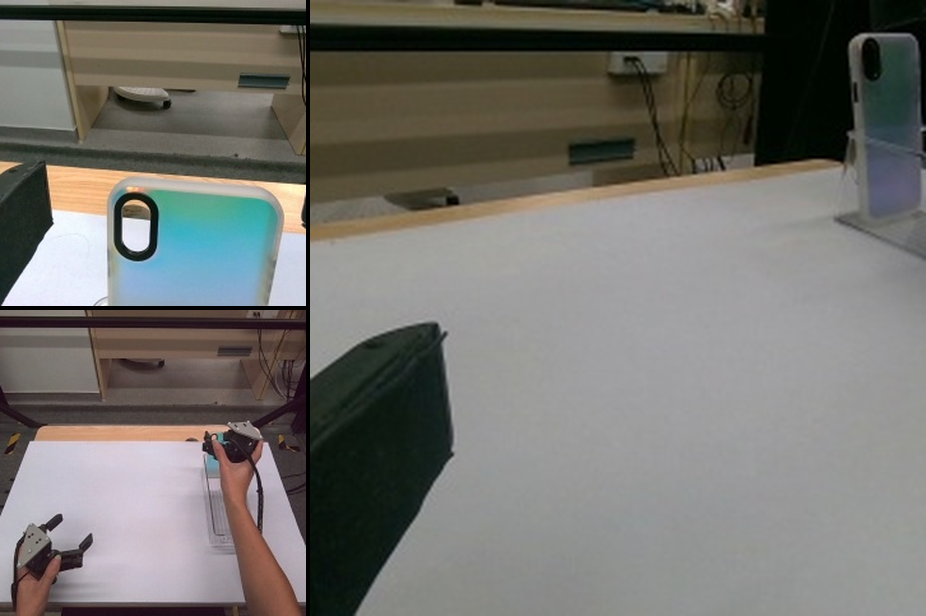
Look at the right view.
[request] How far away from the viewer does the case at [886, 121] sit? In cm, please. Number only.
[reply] 42.9
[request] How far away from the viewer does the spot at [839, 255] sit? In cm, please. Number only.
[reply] 40.0
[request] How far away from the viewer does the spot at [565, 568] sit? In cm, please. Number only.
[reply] 17.6
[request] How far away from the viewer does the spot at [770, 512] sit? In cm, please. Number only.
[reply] 19.4
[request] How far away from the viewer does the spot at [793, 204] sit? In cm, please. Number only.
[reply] 50.0
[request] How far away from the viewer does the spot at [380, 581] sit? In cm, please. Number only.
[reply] 17.2
